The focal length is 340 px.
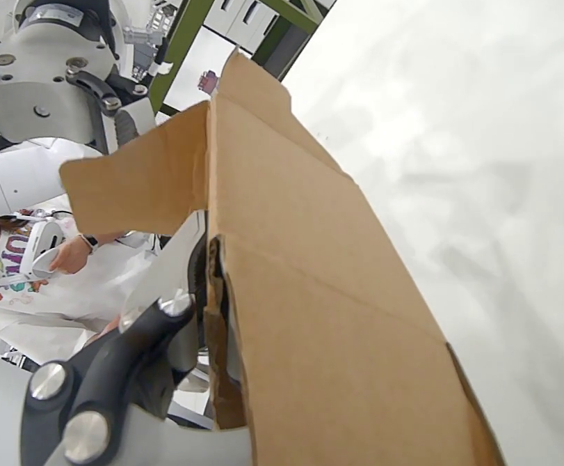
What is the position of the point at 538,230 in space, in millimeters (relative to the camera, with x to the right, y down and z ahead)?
(157, -2, 222)

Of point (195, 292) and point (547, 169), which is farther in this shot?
point (547, 169)

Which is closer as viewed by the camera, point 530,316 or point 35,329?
point 530,316

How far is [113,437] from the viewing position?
0.181 feet

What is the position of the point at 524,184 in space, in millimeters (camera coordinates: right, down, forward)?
(158, -33, 234)

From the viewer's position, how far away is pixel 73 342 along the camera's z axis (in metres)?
0.795

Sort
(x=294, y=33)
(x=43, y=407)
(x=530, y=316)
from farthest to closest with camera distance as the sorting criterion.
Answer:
(x=294, y=33), (x=530, y=316), (x=43, y=407)

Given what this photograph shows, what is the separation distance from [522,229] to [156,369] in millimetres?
241

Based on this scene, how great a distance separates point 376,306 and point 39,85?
0.578 feet

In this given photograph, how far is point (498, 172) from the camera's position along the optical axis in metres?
0.249

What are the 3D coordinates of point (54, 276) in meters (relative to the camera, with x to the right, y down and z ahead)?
(-0.561, 0.109, 0.744)

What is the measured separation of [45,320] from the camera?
2.499 feet

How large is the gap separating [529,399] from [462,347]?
0.152 feet

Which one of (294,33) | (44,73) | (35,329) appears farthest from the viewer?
(294,33)

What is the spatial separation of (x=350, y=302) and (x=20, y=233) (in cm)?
93.4

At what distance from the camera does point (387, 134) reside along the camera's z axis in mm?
341

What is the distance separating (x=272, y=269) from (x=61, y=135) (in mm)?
158

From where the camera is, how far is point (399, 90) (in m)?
0.340

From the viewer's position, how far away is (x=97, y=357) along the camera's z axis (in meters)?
0.066

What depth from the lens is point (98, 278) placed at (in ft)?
2.585

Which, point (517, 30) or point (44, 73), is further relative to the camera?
point (517, 30)

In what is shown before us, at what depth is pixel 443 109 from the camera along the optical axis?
0.296 metres

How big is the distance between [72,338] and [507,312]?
2.991 ft
